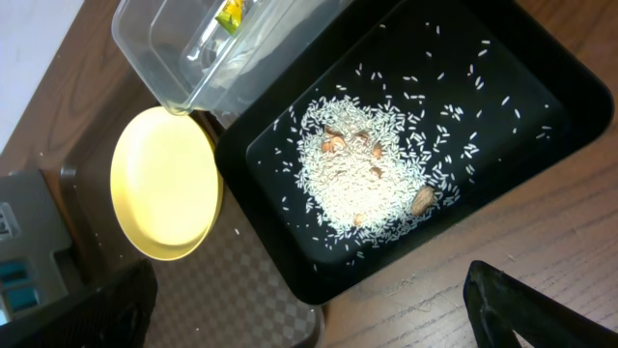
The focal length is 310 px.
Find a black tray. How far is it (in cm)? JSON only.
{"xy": [380, 35], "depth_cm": 28.3}
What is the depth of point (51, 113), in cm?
52.2
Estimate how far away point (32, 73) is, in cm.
51.8
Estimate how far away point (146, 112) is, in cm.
39.2
